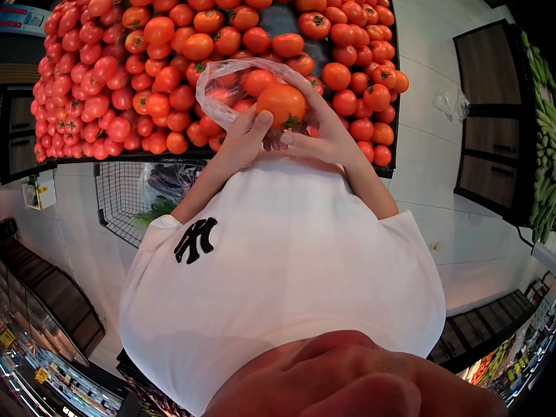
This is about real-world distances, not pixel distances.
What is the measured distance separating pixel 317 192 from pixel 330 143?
7.1 centimetres

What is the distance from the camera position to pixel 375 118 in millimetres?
528

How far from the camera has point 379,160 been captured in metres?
0.537

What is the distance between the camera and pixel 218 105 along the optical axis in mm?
345

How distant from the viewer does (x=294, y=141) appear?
0.275m

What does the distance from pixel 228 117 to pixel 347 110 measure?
0.939 feet

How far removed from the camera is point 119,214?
101.6 cm

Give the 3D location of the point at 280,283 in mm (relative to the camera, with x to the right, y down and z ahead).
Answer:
(3, 71, 196)

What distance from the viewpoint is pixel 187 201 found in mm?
360

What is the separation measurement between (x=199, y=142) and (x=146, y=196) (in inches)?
32.56

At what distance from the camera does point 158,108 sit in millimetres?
411

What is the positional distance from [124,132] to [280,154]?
18.11 inches

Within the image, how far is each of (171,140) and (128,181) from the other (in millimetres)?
845

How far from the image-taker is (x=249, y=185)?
11.68 inches

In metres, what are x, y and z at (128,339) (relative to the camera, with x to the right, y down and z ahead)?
(-0.151, 0.139, 0.149)

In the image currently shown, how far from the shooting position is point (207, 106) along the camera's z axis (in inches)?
13.50

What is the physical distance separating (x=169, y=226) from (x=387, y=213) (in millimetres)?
415

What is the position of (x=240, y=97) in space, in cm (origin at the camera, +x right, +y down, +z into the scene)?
(-8.0, -25.0, 43.1)
